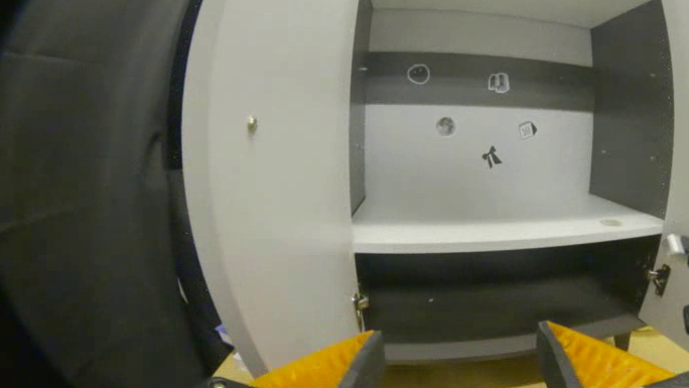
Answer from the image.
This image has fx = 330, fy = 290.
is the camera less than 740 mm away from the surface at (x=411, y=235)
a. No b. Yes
b.
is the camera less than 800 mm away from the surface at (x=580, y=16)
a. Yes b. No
a.
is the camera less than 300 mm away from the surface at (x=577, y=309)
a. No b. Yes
a.
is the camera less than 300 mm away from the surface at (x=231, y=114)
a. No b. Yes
b.
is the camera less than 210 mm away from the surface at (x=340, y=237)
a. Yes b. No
b.
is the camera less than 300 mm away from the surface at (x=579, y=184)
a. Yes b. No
b.
